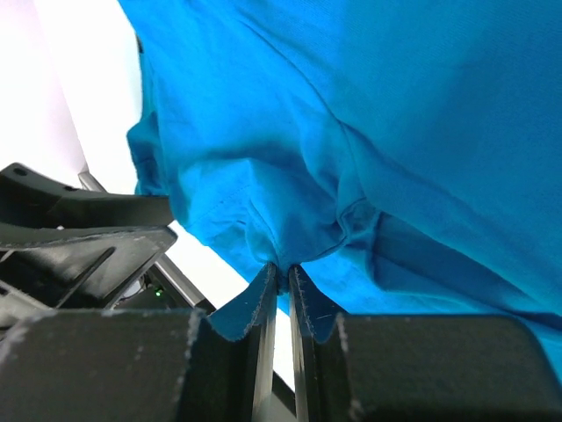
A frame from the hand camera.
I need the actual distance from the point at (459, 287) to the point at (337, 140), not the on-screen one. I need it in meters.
0.075 m
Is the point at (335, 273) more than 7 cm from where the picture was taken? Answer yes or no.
yes
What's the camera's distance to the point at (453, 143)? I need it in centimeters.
11.4 cm
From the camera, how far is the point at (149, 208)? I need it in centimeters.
22.1 cm
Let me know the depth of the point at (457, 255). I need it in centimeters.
13.1 cm
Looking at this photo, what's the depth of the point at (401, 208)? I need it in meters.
0.130 m
